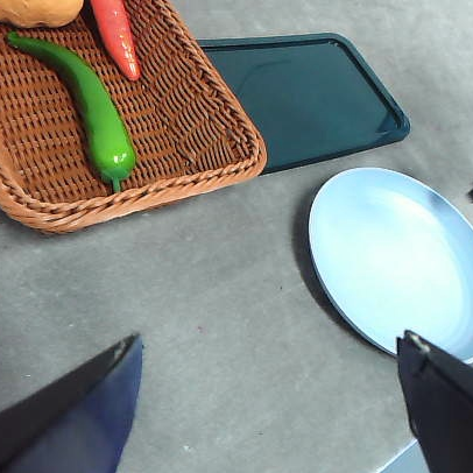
Since the blue plate located at 403,259 won't move, the red-orange fruit located at 113,15 must go to the right in the image to meet it.
Moving the blue plate located at 403,259 over to the green pepper requires a horizontal shift in the frame to the left.
The photo shows the wicker basket located at 7,190, relative to the blue plate located at 403,259, on the left.
Vertical direction in the photo, the blue plate located at 403,259 to the red-orange fruit located at 113,15: up.
Pushing the wicker basket located at 7,190 to the blue plate located at 403,259 moves it, in depth from the camera, farther
